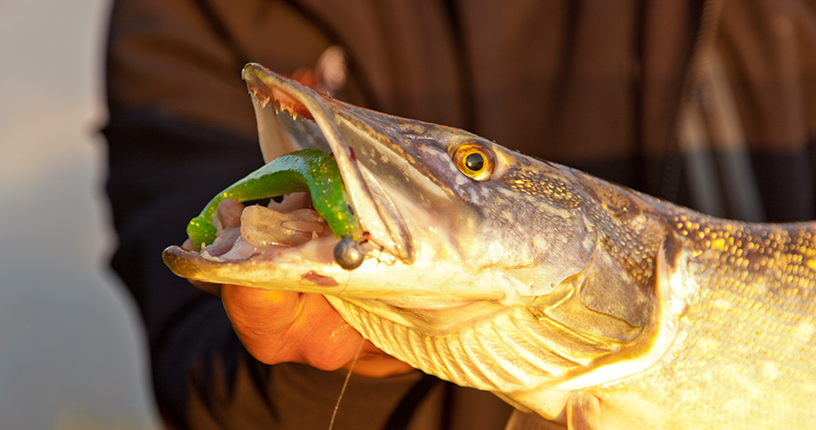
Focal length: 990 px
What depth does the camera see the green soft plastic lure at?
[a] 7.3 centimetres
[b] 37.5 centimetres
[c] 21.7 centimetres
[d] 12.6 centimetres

b

